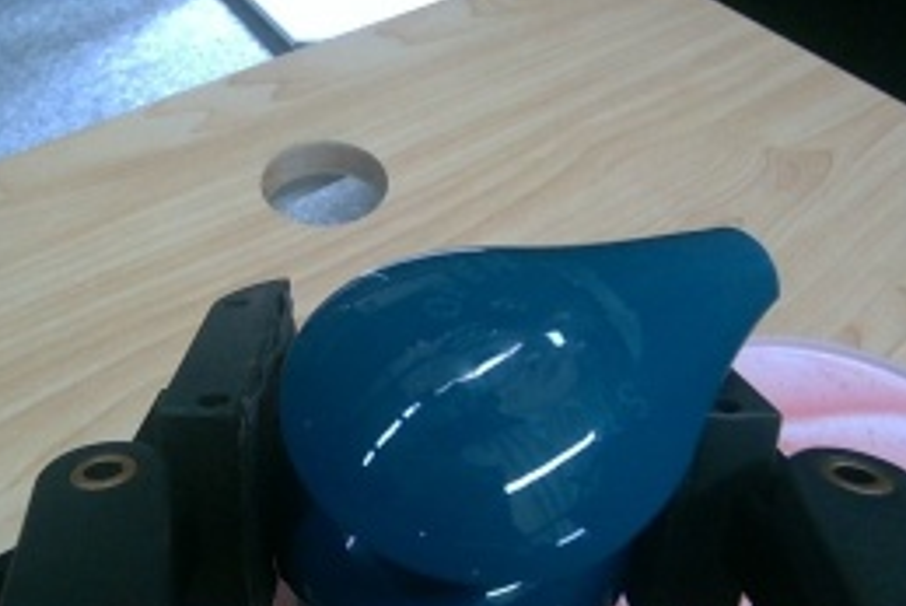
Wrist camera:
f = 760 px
Q: Could a parallel gripper set to 0.02m close around the glossy blue teardrop-shaped lid at (505,373)? Return a boolean.
A: false
Q: From where this photo was taken, how far away is the glossy blue teardrop-shaped lid at (505,373)? [m] Number only.
A: 0.07
